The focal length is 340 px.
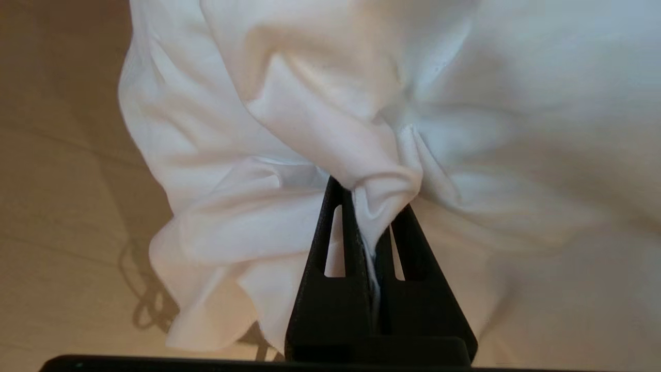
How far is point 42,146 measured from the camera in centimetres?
62.3

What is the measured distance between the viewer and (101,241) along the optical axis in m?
0.665

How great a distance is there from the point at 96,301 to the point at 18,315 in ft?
0.466

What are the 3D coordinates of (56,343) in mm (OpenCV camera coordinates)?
(-562, 311, 683)

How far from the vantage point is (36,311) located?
66.7 cm

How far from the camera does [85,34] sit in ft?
2.026

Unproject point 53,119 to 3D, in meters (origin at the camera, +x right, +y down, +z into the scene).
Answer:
(-0.516, -0.133, 0.620)

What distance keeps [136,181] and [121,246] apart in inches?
5.35

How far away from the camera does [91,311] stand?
683 millimetres

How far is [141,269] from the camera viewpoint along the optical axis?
0.683m

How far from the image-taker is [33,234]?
0.643 m

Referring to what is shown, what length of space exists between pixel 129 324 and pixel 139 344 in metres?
0.048

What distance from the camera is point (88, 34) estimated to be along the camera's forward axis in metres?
0.618

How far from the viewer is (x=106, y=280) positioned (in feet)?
2.222

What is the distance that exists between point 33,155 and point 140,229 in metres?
0.229

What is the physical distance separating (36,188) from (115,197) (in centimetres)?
13.7

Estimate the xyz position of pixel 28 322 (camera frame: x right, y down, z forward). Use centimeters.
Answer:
(-60.4, 26.1, 66.8)

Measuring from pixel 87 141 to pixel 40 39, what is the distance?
19.2 centimetres
